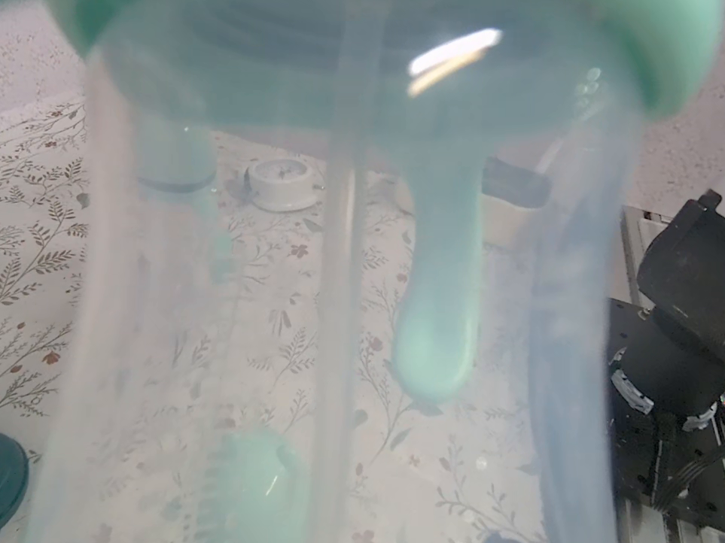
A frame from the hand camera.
the surface at column 652, row 485 distance to camera: 0.351 m
the surface at column 66, row 411 camera distance: 0.313 m
direct distance the surface at column 61, row 456–the surface at column 644, row 351: 0.400 m
camera depth of the surface at column 28, row 105: 0.663 m
range to the surface at column 74, row 126: 0.631 m
